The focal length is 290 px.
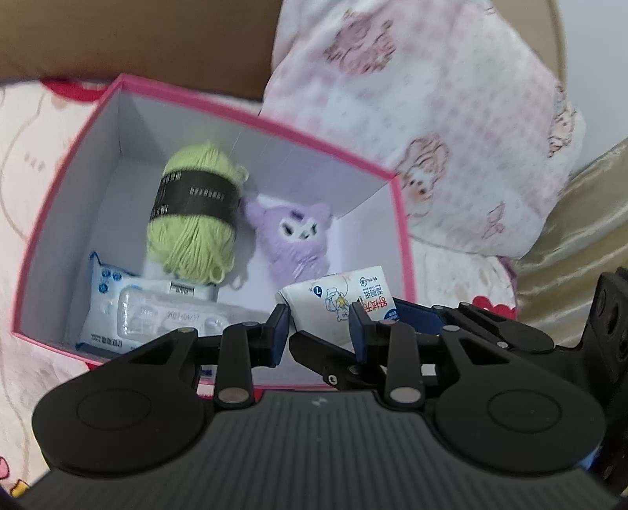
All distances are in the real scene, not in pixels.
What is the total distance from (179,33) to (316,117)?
18.9 centimetres

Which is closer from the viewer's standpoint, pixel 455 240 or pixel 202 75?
pixel 202 75

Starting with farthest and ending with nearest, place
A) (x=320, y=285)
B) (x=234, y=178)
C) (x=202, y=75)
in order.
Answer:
(x=202, y=75)
(x=234, y=178)
(x=320, y=285)

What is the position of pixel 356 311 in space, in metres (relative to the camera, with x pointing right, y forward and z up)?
(0.018, 0.131, -0.032)

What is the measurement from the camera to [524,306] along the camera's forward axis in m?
0.787

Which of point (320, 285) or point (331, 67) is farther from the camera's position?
point (331, 67)

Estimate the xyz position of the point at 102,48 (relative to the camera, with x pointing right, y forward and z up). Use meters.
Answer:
(-0.249, 0.212, 0.224)

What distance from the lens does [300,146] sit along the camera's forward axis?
0.259 metres

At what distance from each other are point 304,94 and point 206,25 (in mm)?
142

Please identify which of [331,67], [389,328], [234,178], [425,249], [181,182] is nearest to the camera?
[389,328]

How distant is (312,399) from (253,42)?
341 millimetres

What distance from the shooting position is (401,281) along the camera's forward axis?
0.845 feet

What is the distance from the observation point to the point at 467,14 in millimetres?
243

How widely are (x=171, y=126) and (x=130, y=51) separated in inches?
5.69

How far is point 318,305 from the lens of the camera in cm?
16.7

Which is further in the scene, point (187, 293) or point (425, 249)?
point (425, 249)

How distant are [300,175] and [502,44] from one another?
1.131 ft

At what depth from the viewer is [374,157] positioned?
1.048ft

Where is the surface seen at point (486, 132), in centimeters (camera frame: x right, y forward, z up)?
(24.4, 35.1, 15.8)

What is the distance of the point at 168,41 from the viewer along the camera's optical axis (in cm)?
24.0

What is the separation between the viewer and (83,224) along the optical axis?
0.188 metres

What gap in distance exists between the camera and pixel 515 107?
1.087 ft
